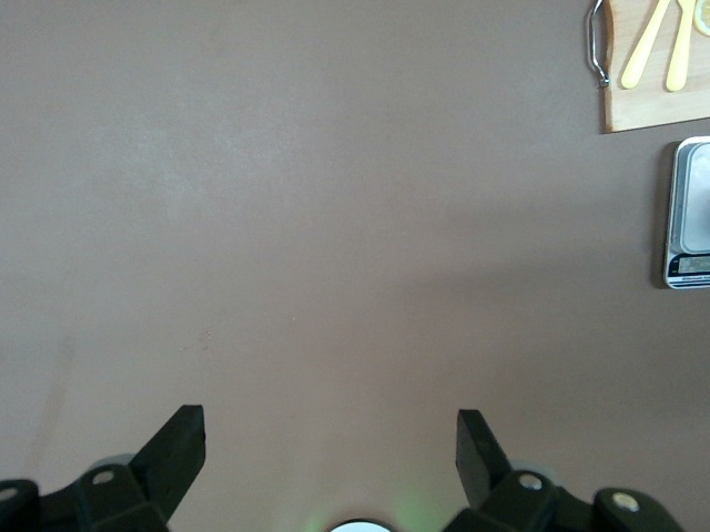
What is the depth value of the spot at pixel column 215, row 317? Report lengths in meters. roughly 0.629 meters
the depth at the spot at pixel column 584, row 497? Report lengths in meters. roughly 0.689 meters
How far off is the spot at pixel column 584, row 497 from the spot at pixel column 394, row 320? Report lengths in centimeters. roughly 43.3 centimeters
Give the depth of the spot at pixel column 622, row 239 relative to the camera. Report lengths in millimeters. roughly 602 millimeters
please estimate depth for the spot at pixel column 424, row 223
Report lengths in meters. roughly 0.599 meters
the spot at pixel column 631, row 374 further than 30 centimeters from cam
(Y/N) Y
